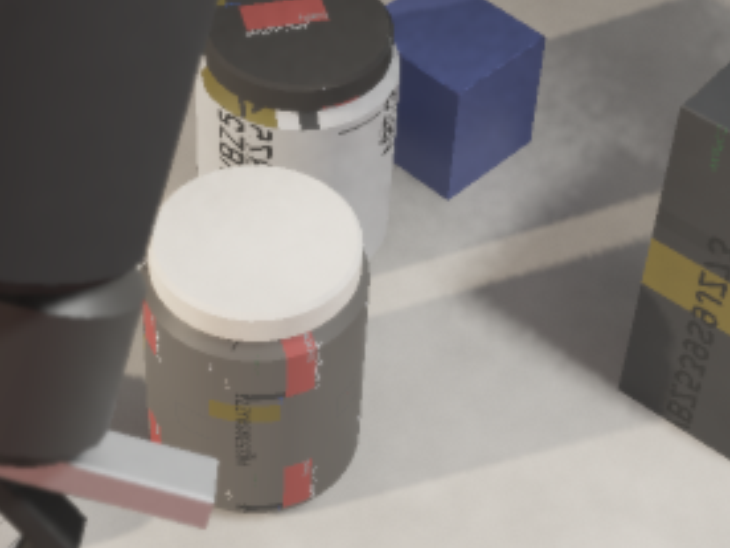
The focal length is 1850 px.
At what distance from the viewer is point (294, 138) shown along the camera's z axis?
0.75 m

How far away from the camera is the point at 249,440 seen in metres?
0.70

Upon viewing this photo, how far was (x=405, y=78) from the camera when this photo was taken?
836 millimetres

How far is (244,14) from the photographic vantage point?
2.508 feet

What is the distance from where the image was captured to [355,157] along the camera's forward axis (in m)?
0.77

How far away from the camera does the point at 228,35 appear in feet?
2.48

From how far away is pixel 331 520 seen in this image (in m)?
0.74

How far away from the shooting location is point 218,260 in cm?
66.9
